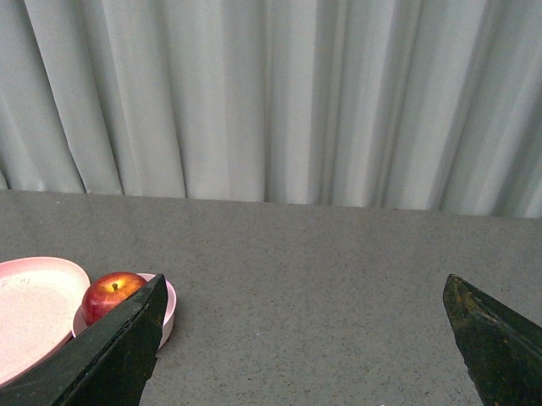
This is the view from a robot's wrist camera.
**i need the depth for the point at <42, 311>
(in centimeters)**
About 46.2 cm

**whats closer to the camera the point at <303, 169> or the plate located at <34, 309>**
The plate located at <34, 309>

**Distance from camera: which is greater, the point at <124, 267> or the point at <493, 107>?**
The point at <493, 107>

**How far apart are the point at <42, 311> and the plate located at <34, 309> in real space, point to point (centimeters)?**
About 1.6 cm

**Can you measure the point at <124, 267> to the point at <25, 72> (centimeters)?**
About 41.3 cm

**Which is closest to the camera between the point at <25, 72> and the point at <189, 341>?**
The point at <189, 341>

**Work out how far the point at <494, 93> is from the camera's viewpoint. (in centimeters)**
About 62.7 cm

